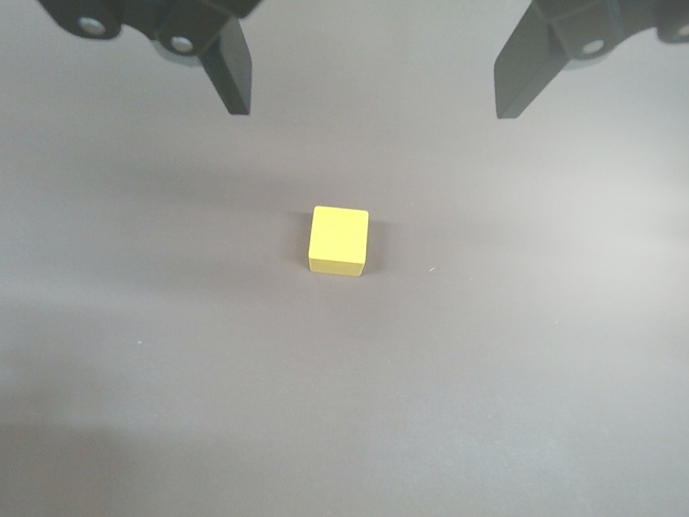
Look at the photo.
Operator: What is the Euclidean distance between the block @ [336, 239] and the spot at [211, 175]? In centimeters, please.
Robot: 15.9
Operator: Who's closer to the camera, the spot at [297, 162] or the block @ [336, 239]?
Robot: block @ [336, 239]
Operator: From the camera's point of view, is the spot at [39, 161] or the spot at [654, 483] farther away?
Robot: spot at [39, 161]
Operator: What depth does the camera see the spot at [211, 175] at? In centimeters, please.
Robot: 42.9
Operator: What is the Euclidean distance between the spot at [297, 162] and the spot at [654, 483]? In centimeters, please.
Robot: 44.5
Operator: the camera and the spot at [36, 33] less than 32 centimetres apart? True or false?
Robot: False.
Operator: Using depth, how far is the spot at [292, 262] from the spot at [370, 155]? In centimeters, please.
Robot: 14.3
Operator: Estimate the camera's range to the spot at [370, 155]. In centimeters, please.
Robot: 44.5
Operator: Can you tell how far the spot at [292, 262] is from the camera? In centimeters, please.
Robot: 40.7
